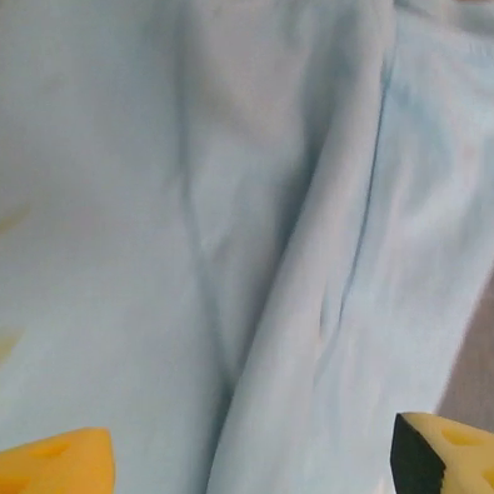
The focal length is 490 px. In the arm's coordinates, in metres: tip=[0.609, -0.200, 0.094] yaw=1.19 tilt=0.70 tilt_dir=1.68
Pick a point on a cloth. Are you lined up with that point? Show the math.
Cloth: pixel (241, 168)
Spot straight below the gripper: (117, 347)
Error right in the image ~ 0.045 m
Error up in the image ~ 0.054 m
Image right, in the arm's axes = (cos(yaw), sin(yaw)) = (cos(1.19), sin(1.19)) = (0.372, 0.928)
Image up, in the arm's axes = (-sin(yaw), cos(yaw)) = (-0.928, 0.372)
Move = error right * image right + error up * image up = 0.045 * (0.372, 0.928) + 0.054 * (-0.928, 0.372) = (-0.033, 0.062) m
Target = tip + move = (0.609, -0.200) + (-0.033, 0.062) = (0.576, -0.138) m
Distance to move = sqrt((-0.033)**2 + 0.062**2) = 0.070 m
Lined up (within 0.02 m)? 0.070 >= 0.02, so no
